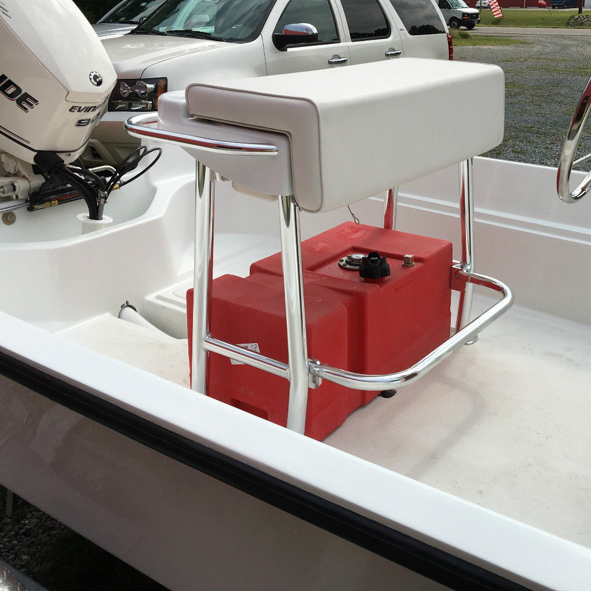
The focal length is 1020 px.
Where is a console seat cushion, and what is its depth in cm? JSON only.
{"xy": [363, 122], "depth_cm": 184.3}
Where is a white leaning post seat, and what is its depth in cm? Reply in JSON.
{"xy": [332, 172], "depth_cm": 179.3}
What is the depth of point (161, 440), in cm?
166.3
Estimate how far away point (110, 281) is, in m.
2.720
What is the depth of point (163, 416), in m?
1.651
